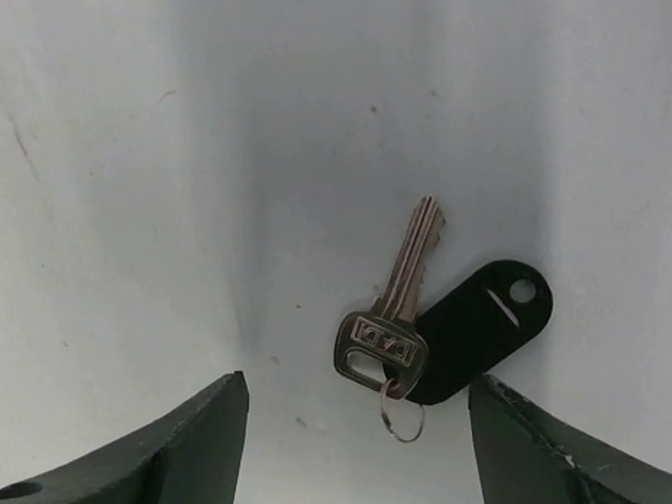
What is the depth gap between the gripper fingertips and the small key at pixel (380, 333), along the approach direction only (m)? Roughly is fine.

To be level with the small key at pixel (380, 333), the gripper must still advance 0.01 m.

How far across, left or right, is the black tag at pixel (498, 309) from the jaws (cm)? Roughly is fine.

The off-center distance of the black tag at pixel (498, 309) from the gripper centerline is 4 cm to the right.

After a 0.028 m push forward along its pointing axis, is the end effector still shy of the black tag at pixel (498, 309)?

no

